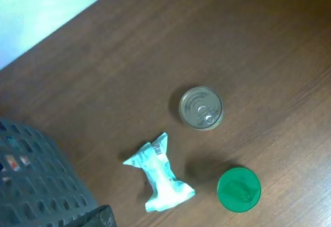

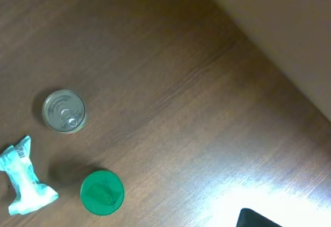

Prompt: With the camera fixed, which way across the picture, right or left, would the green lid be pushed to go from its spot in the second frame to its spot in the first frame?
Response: Right

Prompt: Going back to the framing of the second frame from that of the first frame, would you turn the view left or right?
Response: Right

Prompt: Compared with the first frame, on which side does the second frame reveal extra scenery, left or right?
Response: Right

